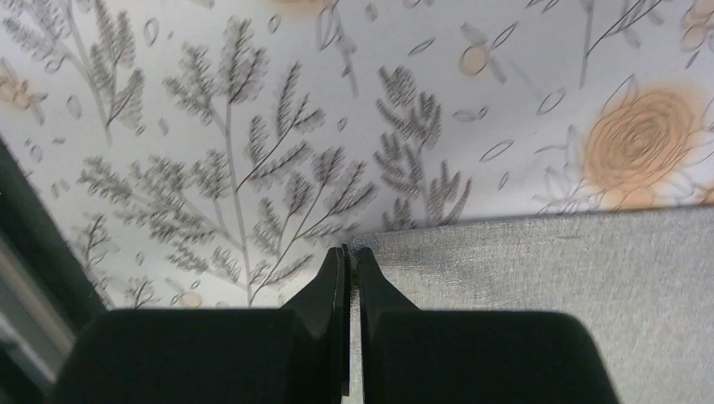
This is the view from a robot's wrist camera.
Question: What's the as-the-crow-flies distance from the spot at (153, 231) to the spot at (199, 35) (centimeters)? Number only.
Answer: 7.5

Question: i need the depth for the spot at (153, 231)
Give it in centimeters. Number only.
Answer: 14.0

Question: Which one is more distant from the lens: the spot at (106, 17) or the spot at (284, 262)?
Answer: spot at (284, 262)

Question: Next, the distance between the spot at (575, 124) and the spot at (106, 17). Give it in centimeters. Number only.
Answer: 15.9

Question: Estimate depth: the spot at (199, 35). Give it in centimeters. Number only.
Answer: 11.0

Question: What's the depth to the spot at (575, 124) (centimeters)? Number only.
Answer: 13.3

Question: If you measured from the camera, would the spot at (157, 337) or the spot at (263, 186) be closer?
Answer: spot at (157, 337)

